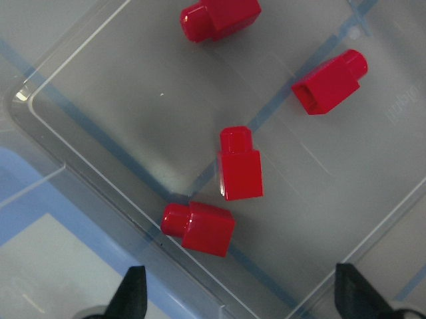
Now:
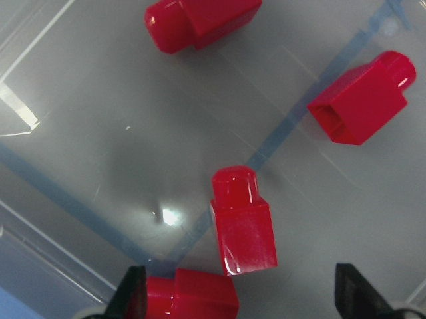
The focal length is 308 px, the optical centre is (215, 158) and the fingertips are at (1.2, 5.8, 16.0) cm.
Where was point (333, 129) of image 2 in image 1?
[309, 105]
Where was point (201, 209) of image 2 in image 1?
[210, 158]
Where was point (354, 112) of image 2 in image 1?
[322, 91]
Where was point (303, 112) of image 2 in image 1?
[288, 92]
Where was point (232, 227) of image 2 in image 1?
[232, 166]
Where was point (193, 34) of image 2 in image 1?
[213, 29]
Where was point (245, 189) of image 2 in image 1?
[243, 140]
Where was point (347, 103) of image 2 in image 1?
[317, 84]
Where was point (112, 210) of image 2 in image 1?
[145, 155]
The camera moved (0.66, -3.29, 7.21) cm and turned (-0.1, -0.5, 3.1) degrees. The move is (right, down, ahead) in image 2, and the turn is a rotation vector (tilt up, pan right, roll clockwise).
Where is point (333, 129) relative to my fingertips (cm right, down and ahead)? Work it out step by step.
In image 1: (309, 105)
Lens distortion: small
Corrected for the turn = (309, 105) rotated by (0.1, 0.5, -3.1) degrees = (309, 99)
Parallax in y = 99 − 129 = -30 px
Pixels from centre = 99 − 158 = -59 px
Depth = (focal length × move down − pixels from centre × move ahead) ÷ parallax = (308 × (-3.29) − (-59) × 7.21) ÷ (-30) = (-1013.32 − (-425.39)) ÷ (-30) = -587.93 ÷ (-30) = 19.6 cm
Right of the camera = (x − centre x) × depth ÷ focal length = (333 − 215) × 19.6 ÷ 308 = 7.5 cm
Down from the camera = (y − centre y) × depth ÷ focal length = (129 − 158) × 19.6 ÷ 308 = -1.8 cm
Offset = (right, down, depth) − fingertips = (7.5, -1.8, 19.6) − (1.2, 5.8, 16.0) = (6.3, -7.6, 3.6) cm
Between the fingers? no
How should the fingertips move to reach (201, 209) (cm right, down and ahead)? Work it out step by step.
In image 1: (210, 158)
Lens distortion: small
Corrected for the turn = (210, 158) rotated by (0.1, 0.5, -3.1) degrees = (213, 158)
Parallax in y = 158 − 209 = -51 px
Pixels from centre = 158 − 158 = 0 px
Depth = (focal length × move down − pixels from centre × move ahead) ÷ parallax = (308 × (-3.29) − 0 × 7.21) ÷ (-51) = (-1013.32 − 0) ÷ (-51) = -1013.32 ÷ (-51) = 19.9 cm
Right of the camera = (x − centre x) × depth ÷ focal length = (201 − 215) × 19.9 ÷ 308 = -0.9 cm
Down from the camera = (y − centre y) × depth ÷ focal length = (209 − 158) × 19.9 ÷ 308 = 3.3 cm
Offset = (right, down, depth) − fingertips = (-0.9, 3.3, 19.9) − (1.2, 5.8, 16.0) = (-2.1, -2.5, 3.9) cm
Between the fingers? no
